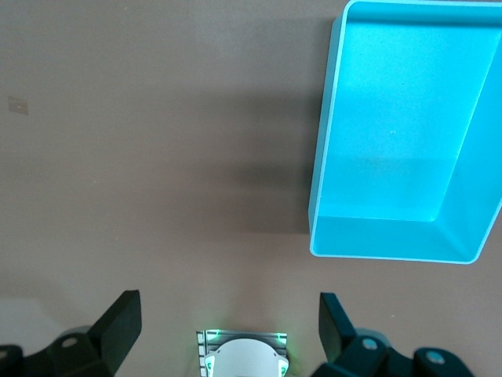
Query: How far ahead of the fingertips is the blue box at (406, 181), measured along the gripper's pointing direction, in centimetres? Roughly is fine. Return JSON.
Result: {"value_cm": 33}
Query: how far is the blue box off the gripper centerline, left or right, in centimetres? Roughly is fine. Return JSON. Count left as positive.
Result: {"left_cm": -26}
